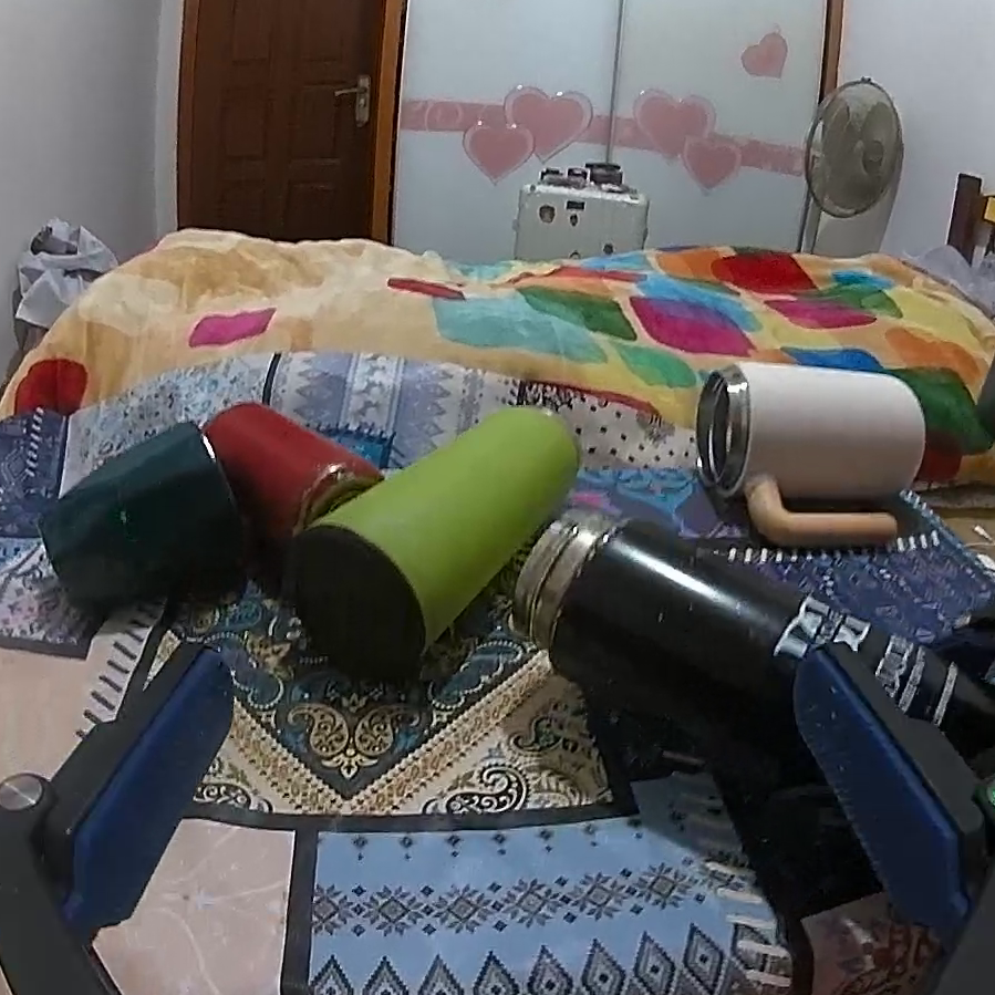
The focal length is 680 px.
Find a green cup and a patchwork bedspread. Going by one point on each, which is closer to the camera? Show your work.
Green cup: pixel (394, 562), depth ≈ 22.6 cm
Patchwork bedspread: pixel (444, 928), depth ≈ 15.5 cm
Depths: 15.5 < 22.6
Closer to the camera: patchwork bedspread
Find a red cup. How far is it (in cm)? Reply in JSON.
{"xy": [290, 477], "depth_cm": 29.3}
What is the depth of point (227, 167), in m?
2.454
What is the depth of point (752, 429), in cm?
36.4
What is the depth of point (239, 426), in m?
0.332
